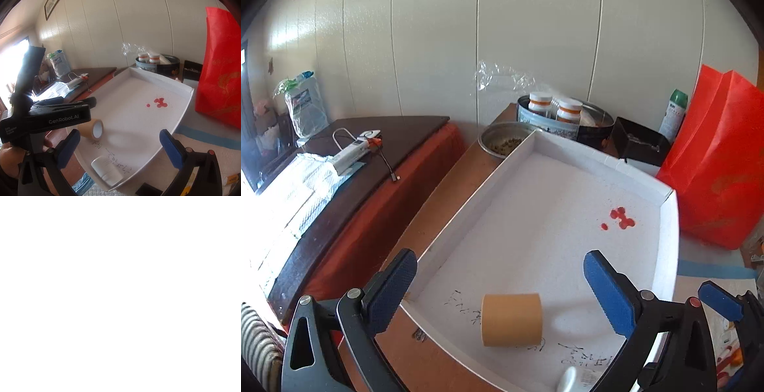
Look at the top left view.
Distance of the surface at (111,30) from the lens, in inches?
26.0 inches
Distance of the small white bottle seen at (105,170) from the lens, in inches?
5.1 inches
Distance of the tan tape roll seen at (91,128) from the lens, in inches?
7.4 inches
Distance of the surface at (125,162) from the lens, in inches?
6.2 inches
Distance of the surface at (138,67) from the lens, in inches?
18.6 inches
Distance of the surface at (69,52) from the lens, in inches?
46.4 inches
